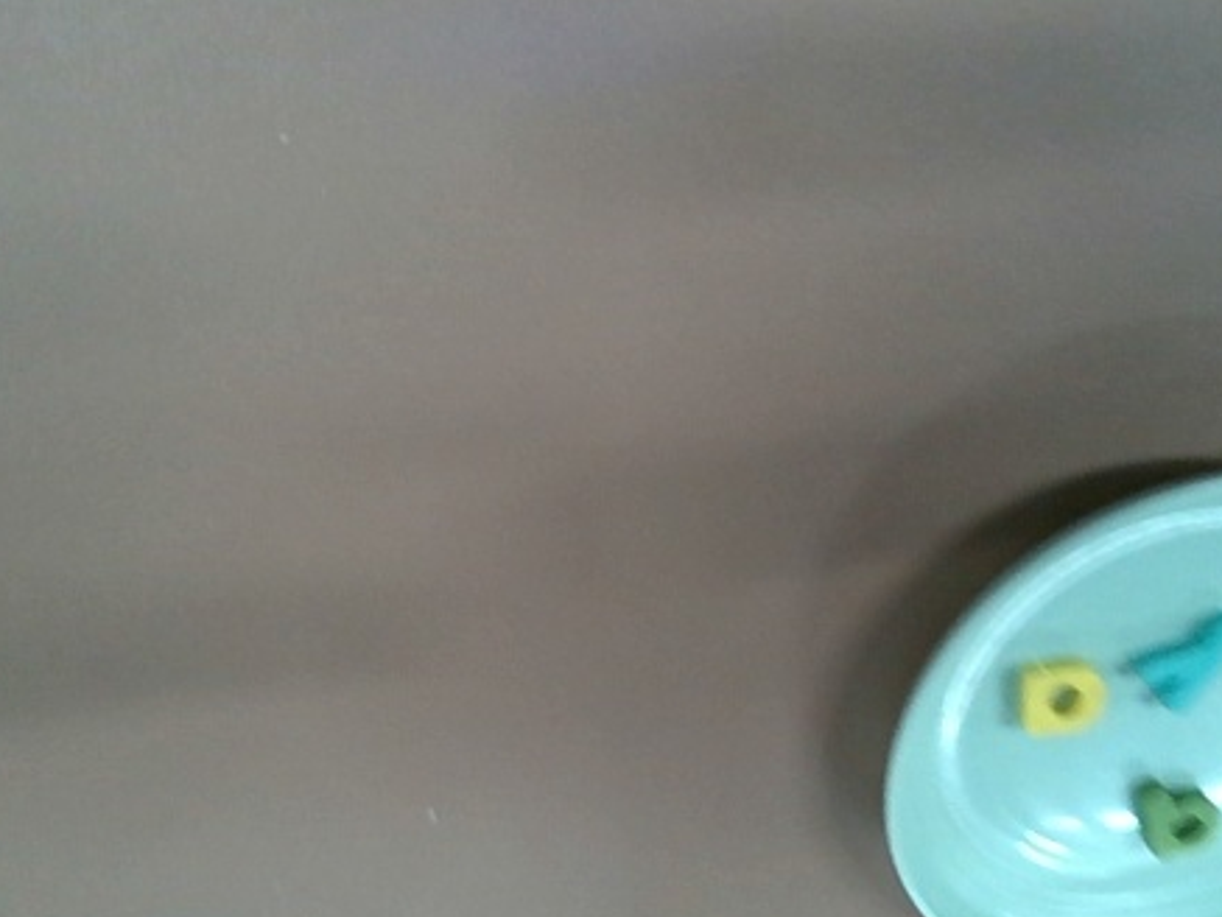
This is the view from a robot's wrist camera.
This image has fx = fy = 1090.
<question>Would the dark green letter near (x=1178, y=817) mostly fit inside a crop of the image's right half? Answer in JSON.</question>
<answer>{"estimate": "yes"}</answer>
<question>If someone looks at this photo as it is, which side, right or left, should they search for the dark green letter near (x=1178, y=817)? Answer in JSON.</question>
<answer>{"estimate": "right"}</answer>
